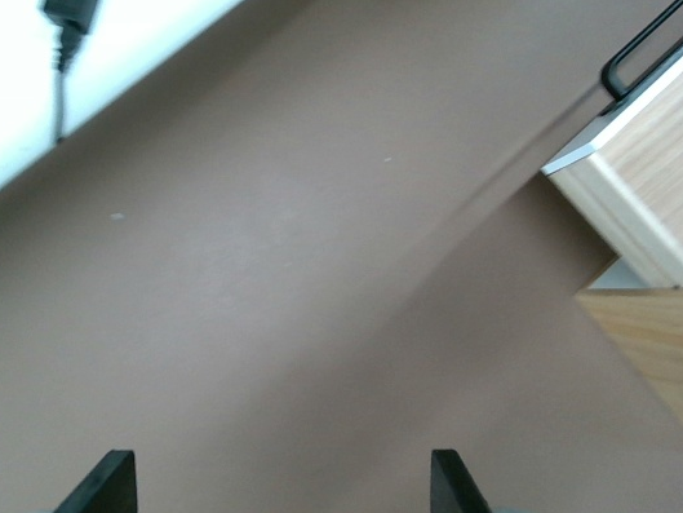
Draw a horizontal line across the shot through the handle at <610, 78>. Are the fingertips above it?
No.
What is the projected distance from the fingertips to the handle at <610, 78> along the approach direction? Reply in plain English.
For the fingertips to be even with the handle at <610, 78>, the arm must advance 0.280 metres.
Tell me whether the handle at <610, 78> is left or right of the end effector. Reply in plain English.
For alignment with the handle at <610, 78>, the direction of travel is right.
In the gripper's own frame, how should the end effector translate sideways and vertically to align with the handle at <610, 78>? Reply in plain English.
To center the handle at <610, 78> on the tool axis, the gripper moves 0.262 metres right and 0.204 metres up.
